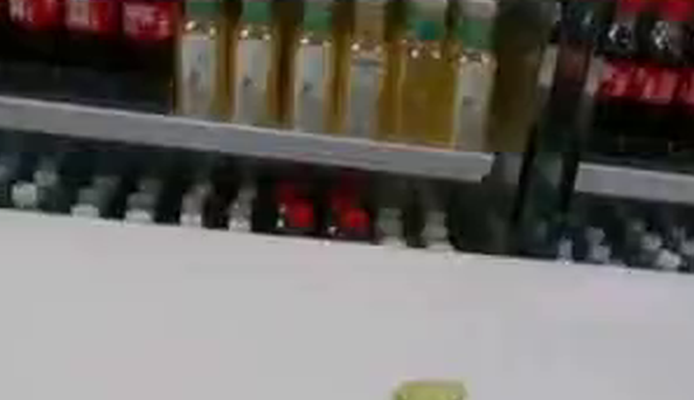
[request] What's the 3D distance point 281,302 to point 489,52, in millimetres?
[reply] It's about 687mm.
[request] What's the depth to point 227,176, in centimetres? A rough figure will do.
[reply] 125cm from the camera.
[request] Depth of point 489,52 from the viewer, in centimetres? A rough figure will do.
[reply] Roughly 105cm.
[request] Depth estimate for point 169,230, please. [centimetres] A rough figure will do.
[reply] Its depth is about 53cm.
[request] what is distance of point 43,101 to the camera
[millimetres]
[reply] Depth: 999mm.
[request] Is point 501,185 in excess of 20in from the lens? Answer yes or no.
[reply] Yes
